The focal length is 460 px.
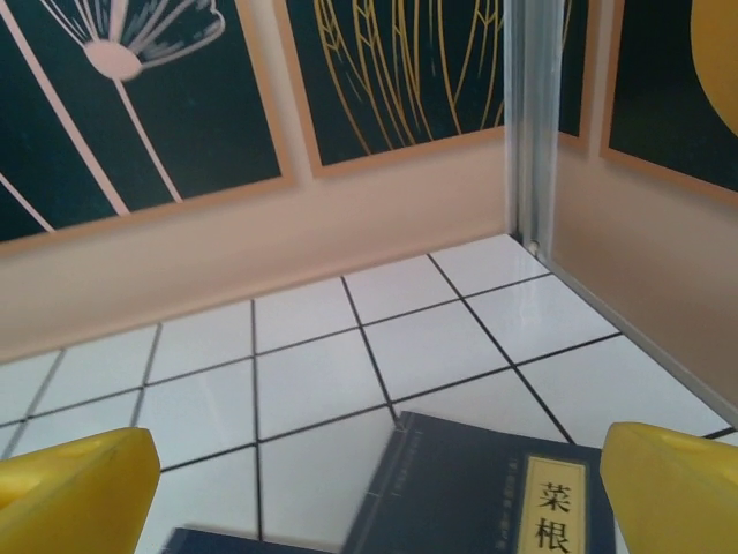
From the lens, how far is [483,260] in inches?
19.14

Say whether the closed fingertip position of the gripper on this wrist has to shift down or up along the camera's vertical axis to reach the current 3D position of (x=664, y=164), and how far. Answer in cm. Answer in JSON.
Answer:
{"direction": "up", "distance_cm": 12.7}

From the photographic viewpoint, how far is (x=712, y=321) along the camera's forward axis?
330 millimetres

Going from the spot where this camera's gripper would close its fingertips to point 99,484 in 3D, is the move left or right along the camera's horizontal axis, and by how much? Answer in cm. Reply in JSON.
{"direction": "left", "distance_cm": 4.7}

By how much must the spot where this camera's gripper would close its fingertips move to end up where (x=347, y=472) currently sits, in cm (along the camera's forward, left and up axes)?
(20.2, 1.6, -8.9)

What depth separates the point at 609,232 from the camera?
427 millimetres

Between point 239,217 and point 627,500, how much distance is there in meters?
0.455

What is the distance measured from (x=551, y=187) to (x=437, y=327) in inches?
8.89

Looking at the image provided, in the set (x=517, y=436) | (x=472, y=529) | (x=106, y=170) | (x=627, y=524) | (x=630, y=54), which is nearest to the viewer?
(x=627, y=524)

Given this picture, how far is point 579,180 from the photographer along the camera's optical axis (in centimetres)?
45.9

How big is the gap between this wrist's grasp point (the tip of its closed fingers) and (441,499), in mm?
195

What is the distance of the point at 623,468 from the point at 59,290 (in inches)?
21.34

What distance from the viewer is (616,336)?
1.173 feet

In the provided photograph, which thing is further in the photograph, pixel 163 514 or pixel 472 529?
pixel 163 514

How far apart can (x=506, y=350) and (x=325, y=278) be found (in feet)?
0.769

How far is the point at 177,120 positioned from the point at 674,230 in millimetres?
443

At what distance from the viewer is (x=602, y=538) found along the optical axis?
0.226 meters

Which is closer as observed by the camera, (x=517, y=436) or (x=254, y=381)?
(x=517, y=436)

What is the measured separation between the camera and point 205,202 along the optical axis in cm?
47.1

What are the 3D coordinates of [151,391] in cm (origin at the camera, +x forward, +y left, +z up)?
(39.2, 18.8, -9.5)

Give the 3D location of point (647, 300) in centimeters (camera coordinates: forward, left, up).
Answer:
(39.0, -24.1, -1.6)

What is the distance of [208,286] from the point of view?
0.511 meters

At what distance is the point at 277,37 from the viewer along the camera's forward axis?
41.6cm

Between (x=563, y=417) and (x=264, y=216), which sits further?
(x=264, y=216)

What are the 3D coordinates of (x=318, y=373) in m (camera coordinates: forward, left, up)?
(0.379, 0.041, -0.076)

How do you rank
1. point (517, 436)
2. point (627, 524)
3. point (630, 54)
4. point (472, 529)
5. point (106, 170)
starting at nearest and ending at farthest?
point (627, 524)
point (472, 529)
point (517, 436)
point (630, 54)
point (106, 170)

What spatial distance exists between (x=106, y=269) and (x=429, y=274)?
34.1 centimetres
